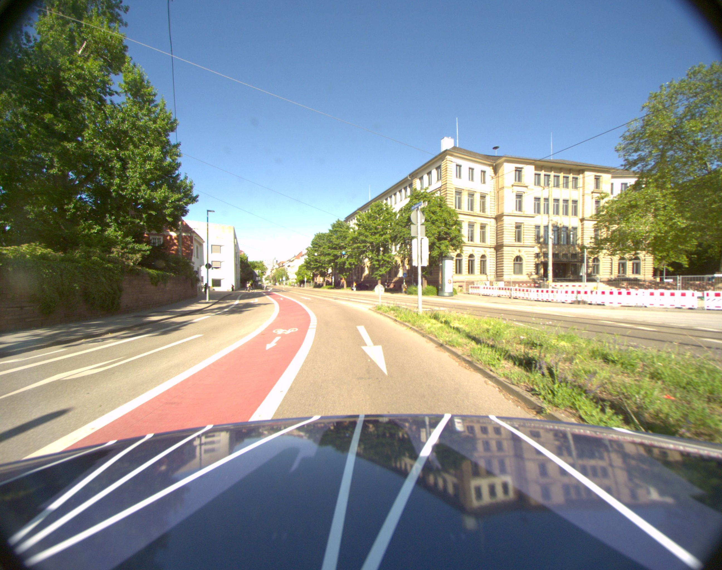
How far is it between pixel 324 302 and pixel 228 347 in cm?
1478

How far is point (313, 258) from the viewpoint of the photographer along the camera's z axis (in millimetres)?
65657

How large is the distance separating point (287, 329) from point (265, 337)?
4.32 ft

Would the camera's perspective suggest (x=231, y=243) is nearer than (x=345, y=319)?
No

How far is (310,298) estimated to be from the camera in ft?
87.9

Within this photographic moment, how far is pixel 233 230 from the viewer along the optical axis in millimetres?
53084

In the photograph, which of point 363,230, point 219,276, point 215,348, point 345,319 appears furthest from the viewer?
point 219,276

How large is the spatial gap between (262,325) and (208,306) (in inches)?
469

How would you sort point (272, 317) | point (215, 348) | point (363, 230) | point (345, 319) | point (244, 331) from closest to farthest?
point (215, 348), point (244, 331), point (345, 319), point (272, 317), point (363, 230)

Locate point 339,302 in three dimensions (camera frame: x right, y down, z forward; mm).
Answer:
(-1906, 1247, 21102)

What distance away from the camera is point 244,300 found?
26304mm

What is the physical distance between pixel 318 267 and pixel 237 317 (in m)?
58.6

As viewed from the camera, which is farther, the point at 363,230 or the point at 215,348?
the point at 363,230

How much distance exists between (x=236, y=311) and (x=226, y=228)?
4312cm

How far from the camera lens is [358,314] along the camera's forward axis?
13.4 metres

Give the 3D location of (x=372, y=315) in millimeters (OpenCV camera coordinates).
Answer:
(493, 1408, 13013)

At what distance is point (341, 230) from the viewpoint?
177ft

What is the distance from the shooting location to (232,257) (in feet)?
174

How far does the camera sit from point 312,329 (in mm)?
9464

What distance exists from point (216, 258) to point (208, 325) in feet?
156

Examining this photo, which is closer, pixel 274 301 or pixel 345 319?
pixel 345 319

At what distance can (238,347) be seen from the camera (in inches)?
278

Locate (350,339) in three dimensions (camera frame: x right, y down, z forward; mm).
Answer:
(-364, 1553, 7582)
